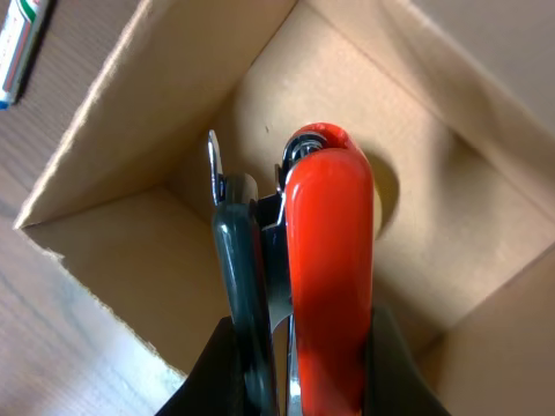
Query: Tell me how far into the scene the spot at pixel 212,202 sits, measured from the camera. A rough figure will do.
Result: I'd estimate 0.23 meters.
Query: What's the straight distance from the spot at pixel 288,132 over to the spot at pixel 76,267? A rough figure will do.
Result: Around 0.12 meters, point to point.
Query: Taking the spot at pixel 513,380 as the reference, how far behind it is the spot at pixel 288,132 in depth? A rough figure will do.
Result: Something like 0.06 meters.
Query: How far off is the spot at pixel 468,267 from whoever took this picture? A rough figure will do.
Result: Around 0.20 meters.
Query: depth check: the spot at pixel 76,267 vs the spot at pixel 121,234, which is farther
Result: The spot at pixel 121,234 is deeper.
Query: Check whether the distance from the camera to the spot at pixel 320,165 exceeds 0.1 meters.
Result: Nope
